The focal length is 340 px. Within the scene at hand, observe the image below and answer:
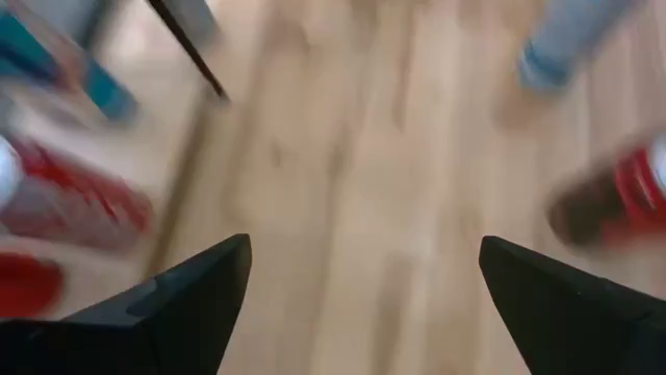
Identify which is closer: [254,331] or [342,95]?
[254,331]

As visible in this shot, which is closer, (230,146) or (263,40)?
(230,146)

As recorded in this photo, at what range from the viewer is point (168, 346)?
6.3cm

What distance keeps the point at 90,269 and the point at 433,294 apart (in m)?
0.304

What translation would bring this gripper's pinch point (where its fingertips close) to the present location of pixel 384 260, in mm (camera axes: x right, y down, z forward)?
(35, 46, 202)

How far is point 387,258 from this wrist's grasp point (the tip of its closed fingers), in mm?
210

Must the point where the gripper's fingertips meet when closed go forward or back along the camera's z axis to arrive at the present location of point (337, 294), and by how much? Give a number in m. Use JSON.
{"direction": "forward", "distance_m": 0.197}

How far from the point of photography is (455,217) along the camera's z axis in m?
0.316

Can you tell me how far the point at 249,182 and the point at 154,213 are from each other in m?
0.093

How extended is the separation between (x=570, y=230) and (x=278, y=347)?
26.7 centimetres

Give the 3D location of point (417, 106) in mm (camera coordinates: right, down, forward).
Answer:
(87, -89, 356)

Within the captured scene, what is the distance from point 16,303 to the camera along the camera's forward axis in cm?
25.1

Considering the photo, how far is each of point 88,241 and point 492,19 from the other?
17.59 inches

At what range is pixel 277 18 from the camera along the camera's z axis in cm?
41.6

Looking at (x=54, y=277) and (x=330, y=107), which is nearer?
(x=54, y=277)

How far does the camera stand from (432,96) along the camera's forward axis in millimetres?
358

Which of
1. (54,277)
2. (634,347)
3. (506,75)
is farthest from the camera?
(506,75)

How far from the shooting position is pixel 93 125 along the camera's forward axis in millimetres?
324

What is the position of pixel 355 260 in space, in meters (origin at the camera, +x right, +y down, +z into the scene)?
(0.018, 0.065, 0.314)

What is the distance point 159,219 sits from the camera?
1.003ft

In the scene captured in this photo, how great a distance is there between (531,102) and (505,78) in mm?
37

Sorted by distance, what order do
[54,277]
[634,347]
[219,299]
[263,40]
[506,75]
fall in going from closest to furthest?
[634,347] < [219,299] < [54,277] < [506,75] < [263,40]

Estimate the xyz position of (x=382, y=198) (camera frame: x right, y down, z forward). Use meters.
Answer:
(0.045, 0.008, 0.329)

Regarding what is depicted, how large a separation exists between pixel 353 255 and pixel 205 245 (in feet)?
0.485

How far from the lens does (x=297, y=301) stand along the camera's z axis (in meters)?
0.309

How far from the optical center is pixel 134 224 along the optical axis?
0.278 meters

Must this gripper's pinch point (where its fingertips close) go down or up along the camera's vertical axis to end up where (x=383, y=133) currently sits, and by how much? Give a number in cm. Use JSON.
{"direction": "up", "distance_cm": 7.8}
